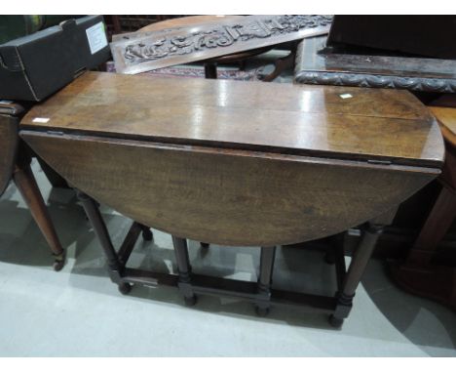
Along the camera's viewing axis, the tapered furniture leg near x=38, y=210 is 1.33 m out.
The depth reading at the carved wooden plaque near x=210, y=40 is 1.47 m.
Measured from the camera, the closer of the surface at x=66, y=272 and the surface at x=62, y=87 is the surface at x=62, y=87.
